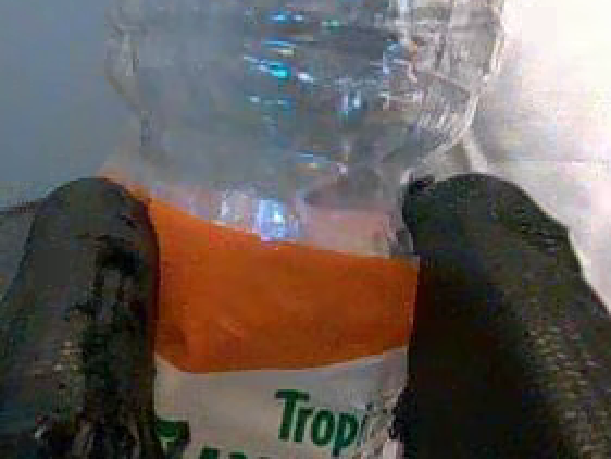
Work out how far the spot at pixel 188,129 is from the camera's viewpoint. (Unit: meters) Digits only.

0.089

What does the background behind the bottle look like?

Plain, greyish on the left and bright white on the right

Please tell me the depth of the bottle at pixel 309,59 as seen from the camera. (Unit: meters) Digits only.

0.086

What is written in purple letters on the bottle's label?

The lettering isn't purple; it is green and begins with "Trop".

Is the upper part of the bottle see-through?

Yes, the upper part of the bottle is clear.

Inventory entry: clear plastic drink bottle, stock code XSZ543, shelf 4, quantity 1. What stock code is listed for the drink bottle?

The stock code listed for the bottle is XSZ543.

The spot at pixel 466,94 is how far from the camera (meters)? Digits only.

0.097

